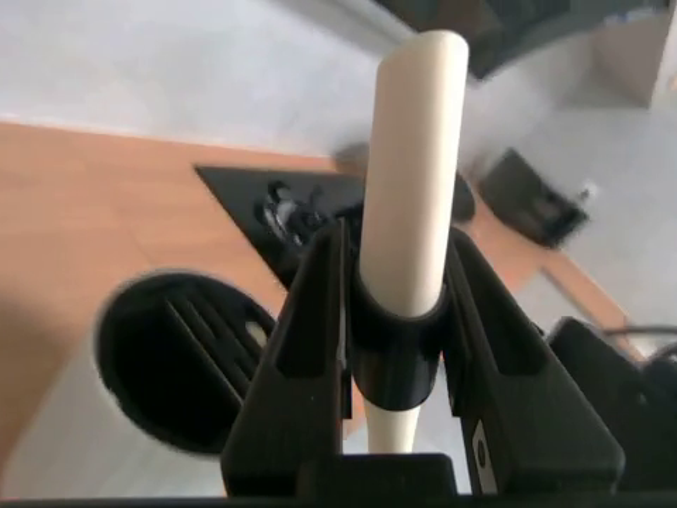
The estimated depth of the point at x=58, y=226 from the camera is 55.9cm.
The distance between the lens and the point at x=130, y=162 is 72.9cm.
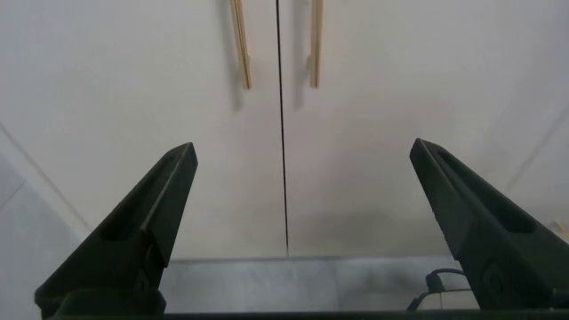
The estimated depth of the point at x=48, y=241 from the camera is 52.9cm.
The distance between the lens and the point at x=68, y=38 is 31.3cm.
